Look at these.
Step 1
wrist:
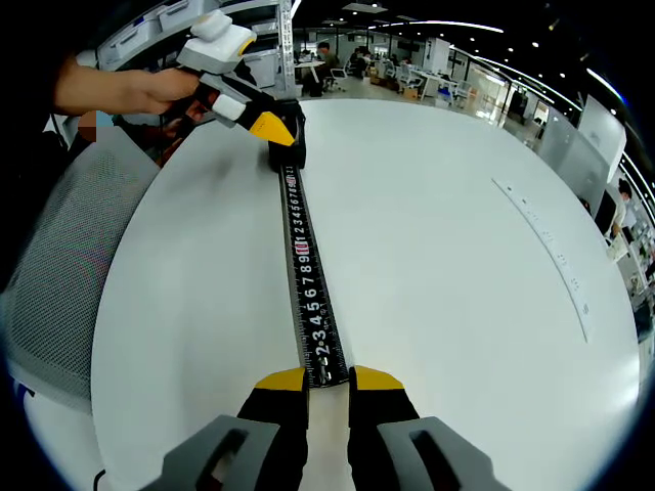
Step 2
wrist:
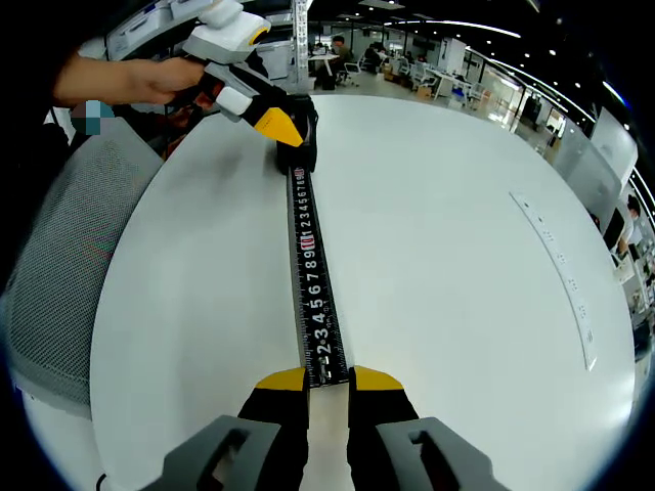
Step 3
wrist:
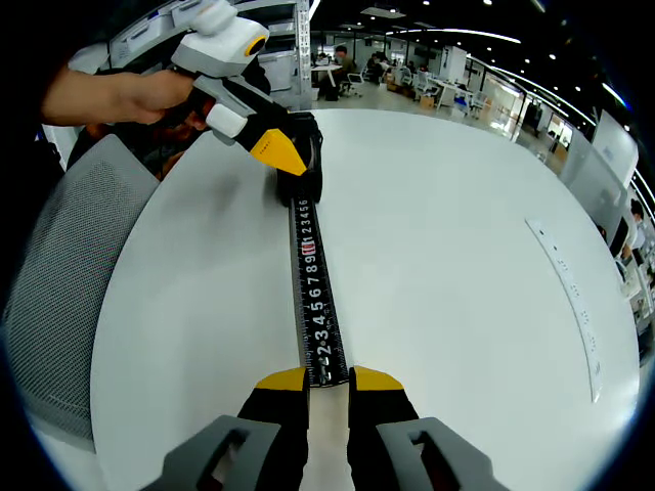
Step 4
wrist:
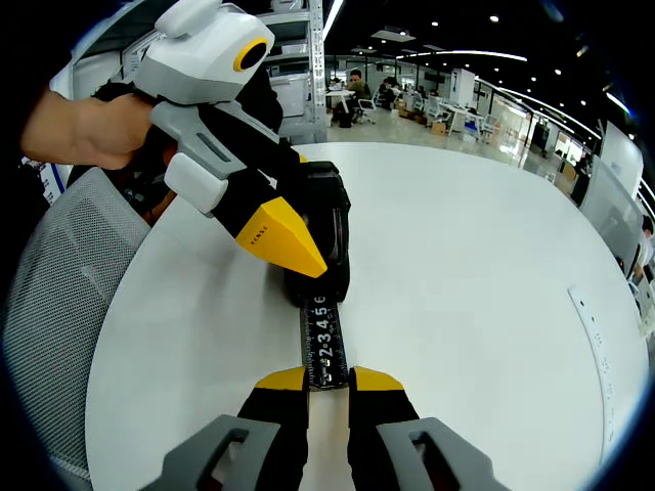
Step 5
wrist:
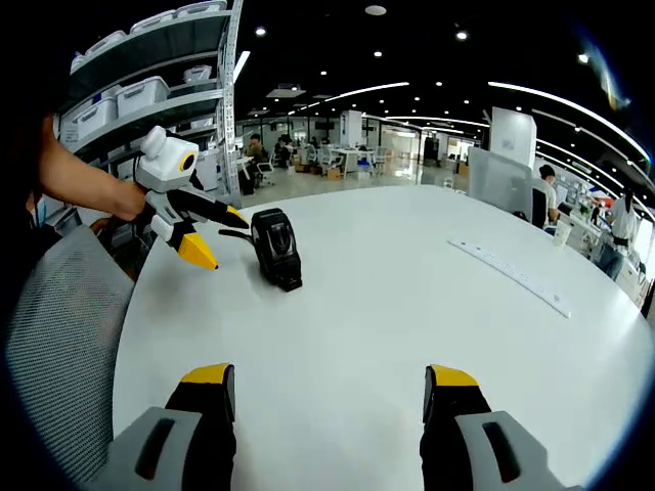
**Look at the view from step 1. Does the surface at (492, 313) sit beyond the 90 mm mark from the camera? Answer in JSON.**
{"answer": true}

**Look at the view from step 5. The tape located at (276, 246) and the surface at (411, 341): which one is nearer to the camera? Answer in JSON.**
{"answer": "surface at (411, 341)"}

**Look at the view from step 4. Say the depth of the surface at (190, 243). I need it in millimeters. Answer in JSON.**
{"answer_mm": 211}

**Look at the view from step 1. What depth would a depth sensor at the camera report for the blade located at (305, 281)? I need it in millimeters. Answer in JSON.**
{"answer_mm": 145}

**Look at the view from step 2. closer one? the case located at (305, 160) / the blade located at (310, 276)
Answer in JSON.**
{"answer": "blade"}

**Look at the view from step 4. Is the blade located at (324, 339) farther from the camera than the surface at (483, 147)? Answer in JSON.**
{"answer": false}

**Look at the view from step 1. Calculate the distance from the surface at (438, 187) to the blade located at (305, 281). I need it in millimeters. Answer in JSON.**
{"answer_mm": 202}

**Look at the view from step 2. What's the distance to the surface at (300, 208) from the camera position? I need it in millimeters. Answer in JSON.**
{"answer_mm": 182}

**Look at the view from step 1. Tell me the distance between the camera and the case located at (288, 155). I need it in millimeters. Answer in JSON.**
{"answer_mm": 227}

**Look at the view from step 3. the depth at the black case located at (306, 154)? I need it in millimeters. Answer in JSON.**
{"answer_mm": 186}

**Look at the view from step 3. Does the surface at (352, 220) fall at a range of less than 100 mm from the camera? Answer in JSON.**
{"answer": false}

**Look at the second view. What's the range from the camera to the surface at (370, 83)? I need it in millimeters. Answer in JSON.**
{"answer_mm": 3137}

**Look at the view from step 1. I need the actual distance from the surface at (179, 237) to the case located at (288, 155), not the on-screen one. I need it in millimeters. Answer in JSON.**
{"answer_mm": 151}

